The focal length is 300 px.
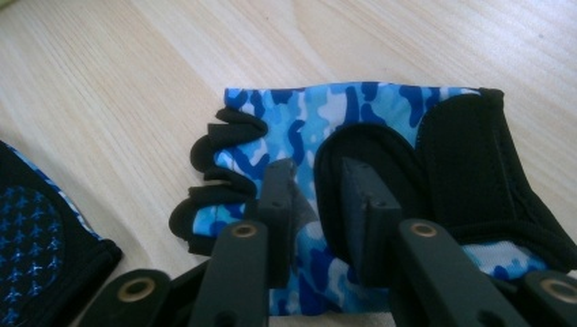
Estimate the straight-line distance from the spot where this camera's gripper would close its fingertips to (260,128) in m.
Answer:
0.029

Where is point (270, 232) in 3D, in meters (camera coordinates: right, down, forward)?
(-0.004, 0.017, 0.072)

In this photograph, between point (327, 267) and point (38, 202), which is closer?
point (327, 267)

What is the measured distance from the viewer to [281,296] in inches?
3.20

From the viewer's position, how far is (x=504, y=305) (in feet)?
0.155

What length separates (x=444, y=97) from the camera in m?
0.115

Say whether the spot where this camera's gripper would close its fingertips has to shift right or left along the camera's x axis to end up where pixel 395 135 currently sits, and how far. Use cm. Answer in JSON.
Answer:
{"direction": "right", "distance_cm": 2.5}

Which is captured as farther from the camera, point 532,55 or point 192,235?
point 532,55

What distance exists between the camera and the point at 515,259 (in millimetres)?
76

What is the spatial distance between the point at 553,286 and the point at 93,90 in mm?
181

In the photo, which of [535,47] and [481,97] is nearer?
[481,97]

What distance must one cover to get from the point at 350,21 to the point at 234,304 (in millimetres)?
148

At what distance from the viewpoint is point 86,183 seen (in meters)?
0.127

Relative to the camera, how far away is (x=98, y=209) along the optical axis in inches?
4.84

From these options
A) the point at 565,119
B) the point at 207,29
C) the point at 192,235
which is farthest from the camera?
the point at 207,29

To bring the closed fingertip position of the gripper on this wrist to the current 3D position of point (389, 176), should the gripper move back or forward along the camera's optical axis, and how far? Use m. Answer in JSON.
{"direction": "back", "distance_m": 0.019}

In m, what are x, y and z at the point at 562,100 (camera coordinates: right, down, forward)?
(0.121, -0.028, 0.129)

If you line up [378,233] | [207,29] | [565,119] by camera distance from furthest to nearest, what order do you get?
[207,29] → [565,119] → [378,233]

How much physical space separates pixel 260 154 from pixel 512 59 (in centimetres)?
12.7

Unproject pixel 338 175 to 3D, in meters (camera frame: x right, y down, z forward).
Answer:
(0.016, 0.004, 0.092)

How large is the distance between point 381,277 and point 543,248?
42 mm

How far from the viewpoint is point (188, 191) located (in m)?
0.123

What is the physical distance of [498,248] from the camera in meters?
0.081

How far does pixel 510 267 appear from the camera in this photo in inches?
2.87

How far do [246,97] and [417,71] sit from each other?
8.1 centimetres

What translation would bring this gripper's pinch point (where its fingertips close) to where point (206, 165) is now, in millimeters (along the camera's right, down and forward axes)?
(-42, -6, 7)

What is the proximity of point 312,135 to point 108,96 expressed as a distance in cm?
10.7
